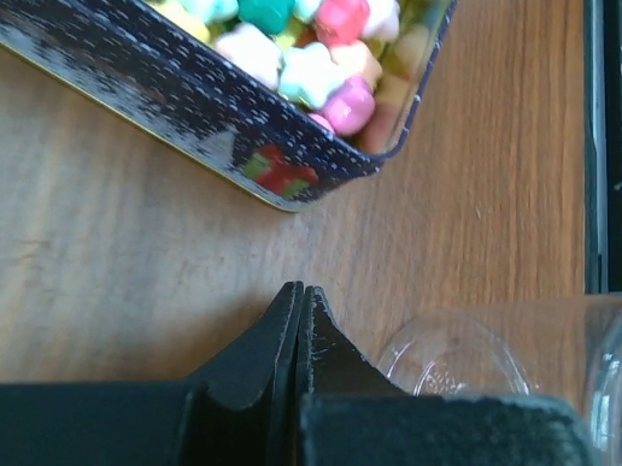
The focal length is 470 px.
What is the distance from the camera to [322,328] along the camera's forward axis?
10.6 centimetres

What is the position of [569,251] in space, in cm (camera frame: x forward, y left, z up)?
(23.4, -13.2, -0.9)

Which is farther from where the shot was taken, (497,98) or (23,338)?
(497,98)

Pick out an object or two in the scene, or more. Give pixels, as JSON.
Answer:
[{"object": "clear jar", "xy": [563, 372]}]

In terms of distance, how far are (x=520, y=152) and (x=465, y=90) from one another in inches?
1.67

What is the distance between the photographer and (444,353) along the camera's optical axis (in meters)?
0.185

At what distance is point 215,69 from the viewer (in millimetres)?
109

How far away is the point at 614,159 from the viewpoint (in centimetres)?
27.1

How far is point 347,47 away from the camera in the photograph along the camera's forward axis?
16.1 cm

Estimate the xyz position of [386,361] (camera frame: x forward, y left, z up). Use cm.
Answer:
(17.3, -2.8, -4.7)

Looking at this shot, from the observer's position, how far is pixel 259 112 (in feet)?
0.382

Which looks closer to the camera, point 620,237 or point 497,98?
point 497,98

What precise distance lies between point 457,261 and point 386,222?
0.039 m

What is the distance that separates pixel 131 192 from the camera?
147mm

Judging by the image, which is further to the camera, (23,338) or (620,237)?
(620,237)

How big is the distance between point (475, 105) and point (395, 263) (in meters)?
0.096

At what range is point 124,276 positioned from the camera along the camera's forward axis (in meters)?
0.141

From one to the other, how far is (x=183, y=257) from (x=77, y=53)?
0.211 feet
